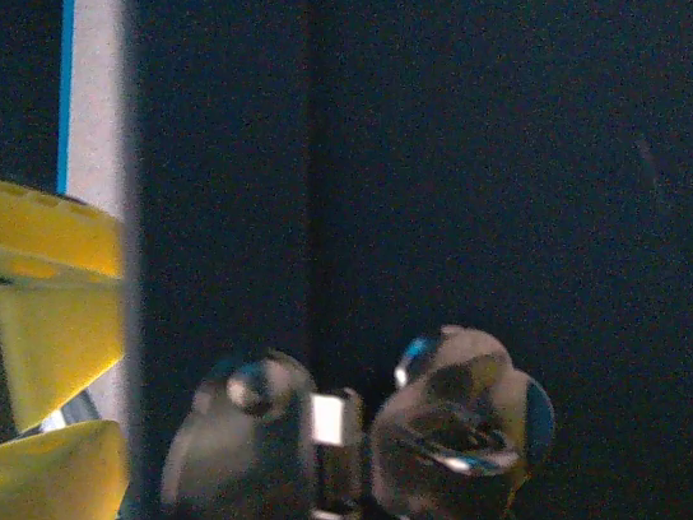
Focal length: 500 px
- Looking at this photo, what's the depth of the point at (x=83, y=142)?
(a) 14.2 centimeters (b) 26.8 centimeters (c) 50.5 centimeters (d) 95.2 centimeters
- c
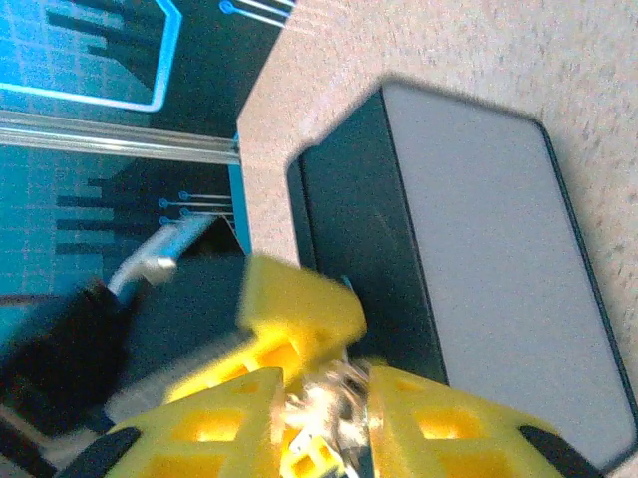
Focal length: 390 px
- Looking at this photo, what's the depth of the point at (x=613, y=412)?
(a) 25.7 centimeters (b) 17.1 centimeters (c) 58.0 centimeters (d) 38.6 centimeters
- b
